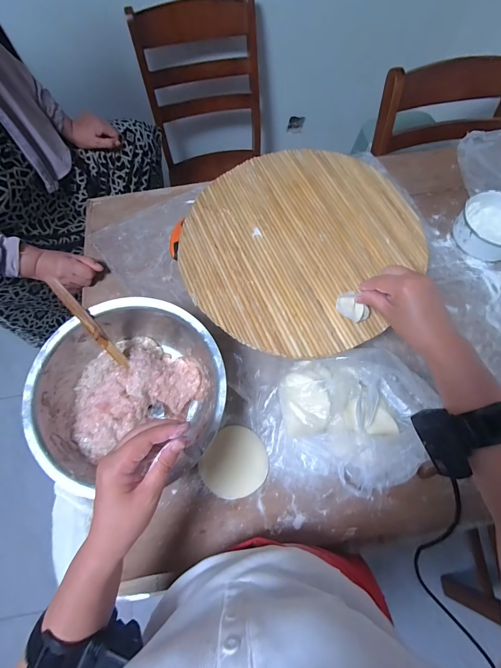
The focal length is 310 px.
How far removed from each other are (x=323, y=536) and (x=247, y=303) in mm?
374

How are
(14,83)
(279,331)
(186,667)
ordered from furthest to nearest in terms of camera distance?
(14,83) → (279,331) → (186,667)

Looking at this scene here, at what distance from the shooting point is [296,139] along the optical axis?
1518mm

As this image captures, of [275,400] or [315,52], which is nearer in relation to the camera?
[275,400]

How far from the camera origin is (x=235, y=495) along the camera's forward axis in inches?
18.89

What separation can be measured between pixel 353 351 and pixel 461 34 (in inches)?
61.40

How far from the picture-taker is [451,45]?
48.16 inches

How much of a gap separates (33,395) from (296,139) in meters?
1.610

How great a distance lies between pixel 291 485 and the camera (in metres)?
0.486

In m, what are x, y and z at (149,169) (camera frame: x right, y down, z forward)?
(-0.300, -0.490, 0.905)

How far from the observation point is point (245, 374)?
0.514 meters

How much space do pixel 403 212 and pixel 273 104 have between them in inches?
48.88

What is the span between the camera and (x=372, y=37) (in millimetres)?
1284

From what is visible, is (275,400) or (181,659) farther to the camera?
(275,400)

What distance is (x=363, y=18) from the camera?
4.111ft

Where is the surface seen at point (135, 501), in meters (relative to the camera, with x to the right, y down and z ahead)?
(-0.105, 0.152, 0.277)

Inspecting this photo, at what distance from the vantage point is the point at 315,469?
0.491m

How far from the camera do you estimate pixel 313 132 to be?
59.13 inches

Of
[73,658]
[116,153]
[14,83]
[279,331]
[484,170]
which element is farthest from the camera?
[116,153]

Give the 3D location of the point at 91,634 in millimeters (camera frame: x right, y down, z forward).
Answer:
(-142, 269, 273)

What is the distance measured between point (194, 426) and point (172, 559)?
0.625ft

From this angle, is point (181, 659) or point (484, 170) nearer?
point (181, 659)

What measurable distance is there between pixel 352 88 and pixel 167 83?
33.24 inches
